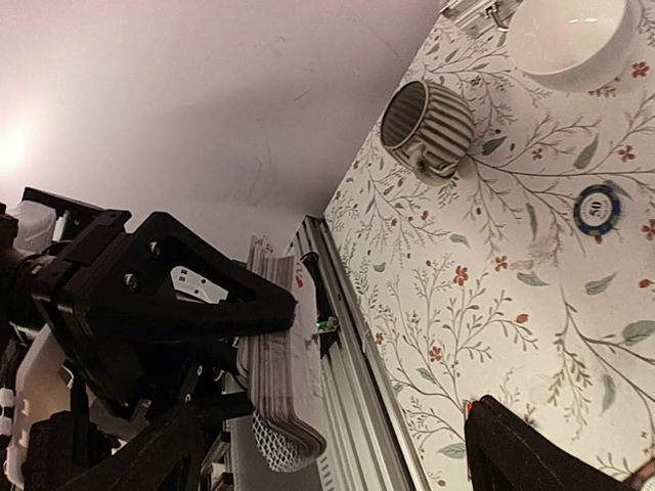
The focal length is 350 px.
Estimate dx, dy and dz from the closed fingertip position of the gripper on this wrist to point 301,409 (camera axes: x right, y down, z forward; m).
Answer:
(-0.011, 0.003, 0.015)

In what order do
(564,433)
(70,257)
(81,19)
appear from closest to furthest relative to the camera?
(70,257)
(564,433)
(81,19)

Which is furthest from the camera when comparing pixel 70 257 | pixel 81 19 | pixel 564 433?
pixel 81 19

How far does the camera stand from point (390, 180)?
1.561 feet

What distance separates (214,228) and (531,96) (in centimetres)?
61.4

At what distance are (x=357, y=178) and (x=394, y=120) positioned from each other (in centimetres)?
19.6

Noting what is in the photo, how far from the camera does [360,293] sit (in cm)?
45.4

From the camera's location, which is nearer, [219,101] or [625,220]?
[625,220]

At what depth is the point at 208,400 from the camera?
148mm

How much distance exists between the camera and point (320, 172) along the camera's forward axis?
67.5 cm

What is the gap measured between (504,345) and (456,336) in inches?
2.05

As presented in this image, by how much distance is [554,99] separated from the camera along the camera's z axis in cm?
25.6

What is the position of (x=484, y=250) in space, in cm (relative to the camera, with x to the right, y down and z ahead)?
(14.0, 0.5, 29.4)

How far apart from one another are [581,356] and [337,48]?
57.7 cm

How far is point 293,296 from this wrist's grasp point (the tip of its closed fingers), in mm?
54

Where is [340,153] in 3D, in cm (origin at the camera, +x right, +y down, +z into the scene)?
(2.1, -17.4, 66.0)

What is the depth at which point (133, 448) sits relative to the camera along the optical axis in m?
0.064

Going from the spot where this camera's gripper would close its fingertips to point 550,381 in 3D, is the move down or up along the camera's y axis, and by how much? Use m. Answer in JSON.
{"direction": "down", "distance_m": 0.043}

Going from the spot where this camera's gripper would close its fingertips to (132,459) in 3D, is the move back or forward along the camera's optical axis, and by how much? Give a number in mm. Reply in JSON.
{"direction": "back", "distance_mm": 34}

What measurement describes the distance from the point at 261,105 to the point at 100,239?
52.0cm

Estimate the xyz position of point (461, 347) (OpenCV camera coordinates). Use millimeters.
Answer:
(116, 90, 283)

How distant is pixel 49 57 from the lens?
0.430m

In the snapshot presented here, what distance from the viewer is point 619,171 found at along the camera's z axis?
189mm

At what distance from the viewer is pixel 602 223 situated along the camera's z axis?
0.633 ft

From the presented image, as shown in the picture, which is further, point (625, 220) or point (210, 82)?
point (210, 82)

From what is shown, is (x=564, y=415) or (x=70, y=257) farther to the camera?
(x=564, y=415)

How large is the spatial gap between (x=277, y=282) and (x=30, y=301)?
0.125 meters
